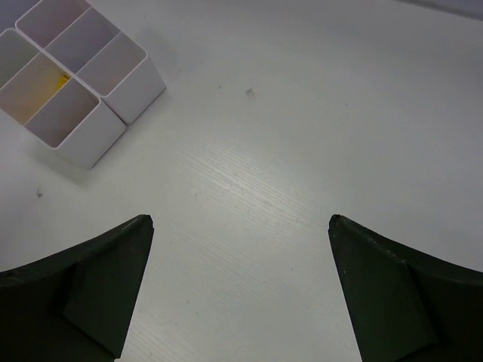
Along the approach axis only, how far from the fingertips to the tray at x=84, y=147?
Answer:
Still 22.3 centimeters.
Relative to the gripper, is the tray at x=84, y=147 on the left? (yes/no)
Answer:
yes
